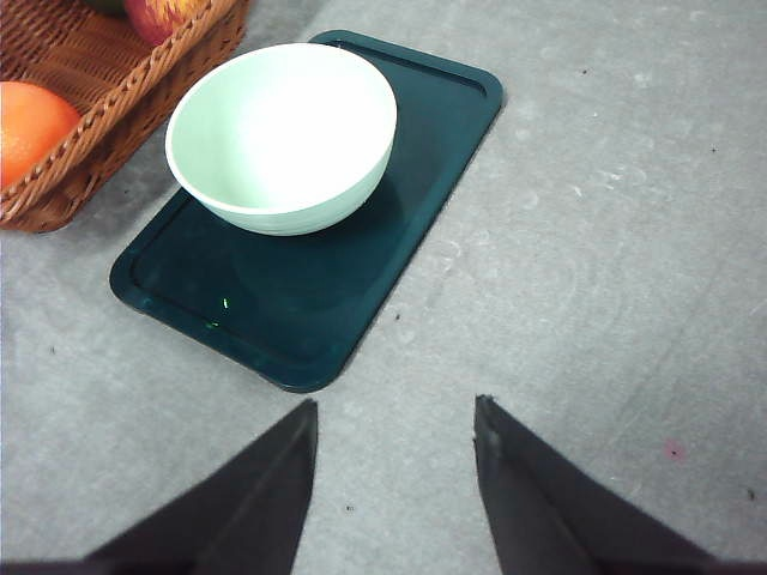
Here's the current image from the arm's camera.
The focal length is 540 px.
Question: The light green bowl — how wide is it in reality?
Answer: Approximately 12.6 centimeters

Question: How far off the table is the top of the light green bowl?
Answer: Approximately 6.4 centimeters

